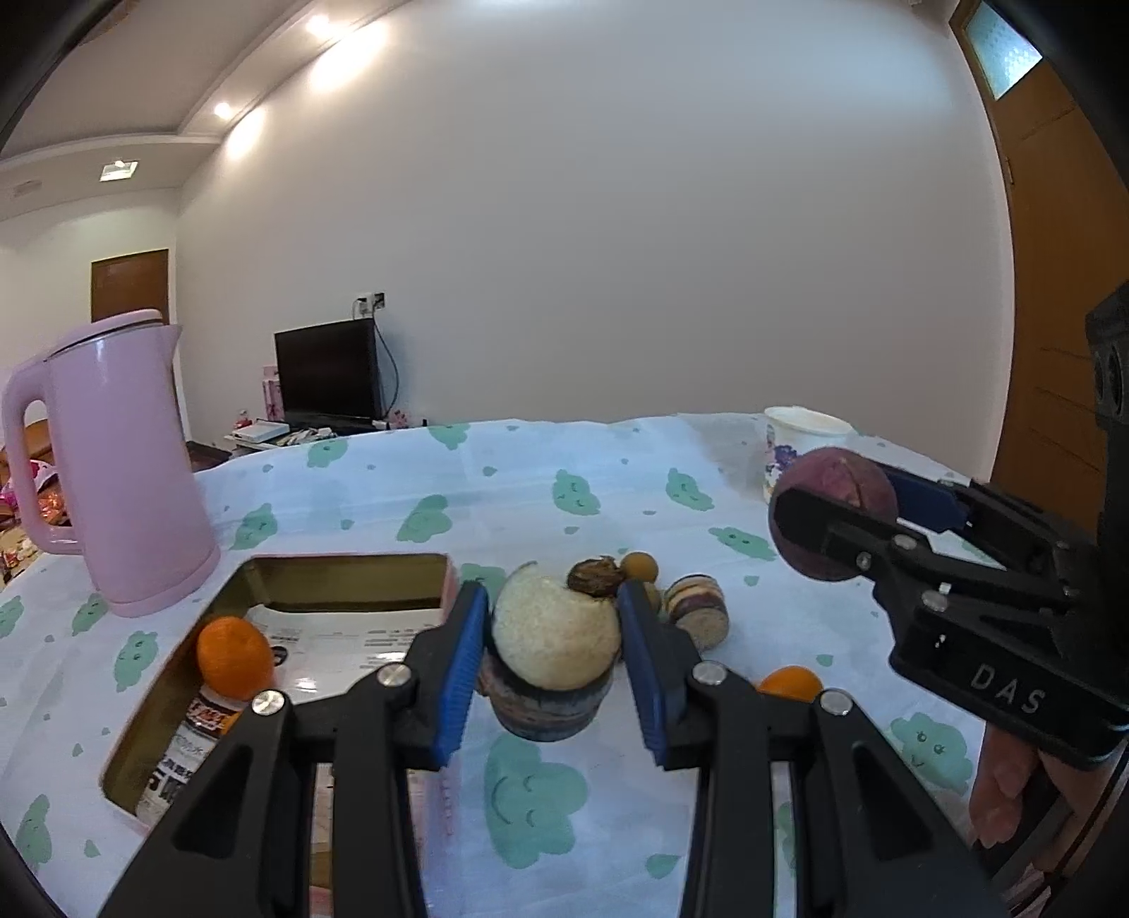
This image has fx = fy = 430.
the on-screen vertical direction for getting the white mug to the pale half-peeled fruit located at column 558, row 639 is down
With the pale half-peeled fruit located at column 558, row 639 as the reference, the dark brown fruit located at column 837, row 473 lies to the right in the picture.
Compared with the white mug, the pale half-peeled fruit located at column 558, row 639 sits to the left in the photo.
